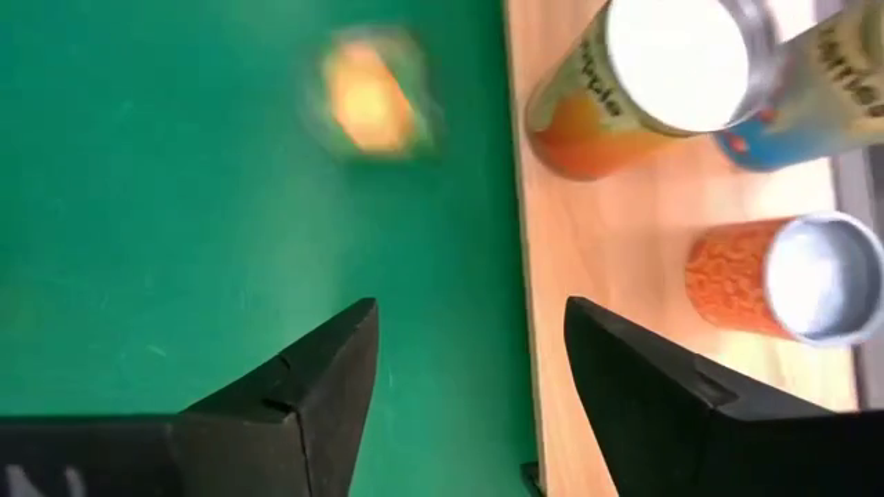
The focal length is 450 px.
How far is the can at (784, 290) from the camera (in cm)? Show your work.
True size ~ 5.6 cm
Opposite edges: (784, 218), (784, 337)
Size in the image = 337 - 218 = 119 px
Distance from the camera = focal length * true size / size in the image = 450 * 5.6 / 119 = 21.2 cm
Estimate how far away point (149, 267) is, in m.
0.27
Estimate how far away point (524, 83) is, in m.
0.26
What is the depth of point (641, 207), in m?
0.26
